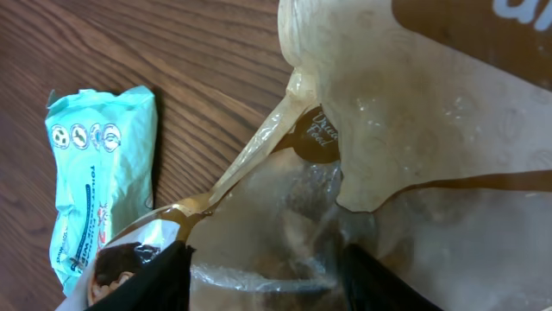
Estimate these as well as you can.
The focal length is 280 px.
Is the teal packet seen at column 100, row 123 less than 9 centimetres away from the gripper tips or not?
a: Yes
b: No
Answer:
b: No
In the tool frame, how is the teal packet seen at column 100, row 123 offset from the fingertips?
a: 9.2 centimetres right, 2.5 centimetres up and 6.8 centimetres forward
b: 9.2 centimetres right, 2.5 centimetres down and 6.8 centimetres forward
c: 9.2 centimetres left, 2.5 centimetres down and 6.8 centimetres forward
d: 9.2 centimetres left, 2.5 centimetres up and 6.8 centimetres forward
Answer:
d: 9.2 centimetres left, 2.5 centimetres up and 6.8 centimetres forward
